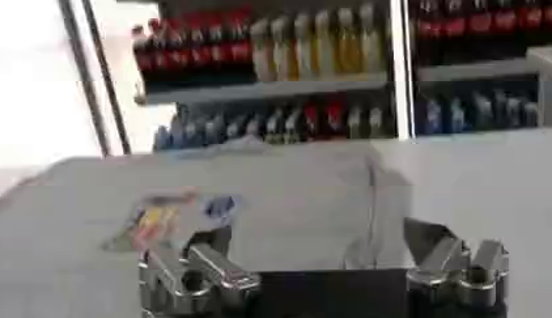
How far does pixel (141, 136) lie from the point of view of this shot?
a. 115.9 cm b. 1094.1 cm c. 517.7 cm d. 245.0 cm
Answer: d.
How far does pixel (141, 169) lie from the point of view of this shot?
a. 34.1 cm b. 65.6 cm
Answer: b.
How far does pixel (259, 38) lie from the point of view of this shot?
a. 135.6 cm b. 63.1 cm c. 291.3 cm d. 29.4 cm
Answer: a.
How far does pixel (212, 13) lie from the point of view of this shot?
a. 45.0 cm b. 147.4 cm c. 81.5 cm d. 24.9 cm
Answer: b.
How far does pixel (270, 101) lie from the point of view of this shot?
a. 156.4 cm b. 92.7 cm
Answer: a.
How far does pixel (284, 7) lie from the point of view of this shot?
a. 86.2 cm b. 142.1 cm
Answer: b.
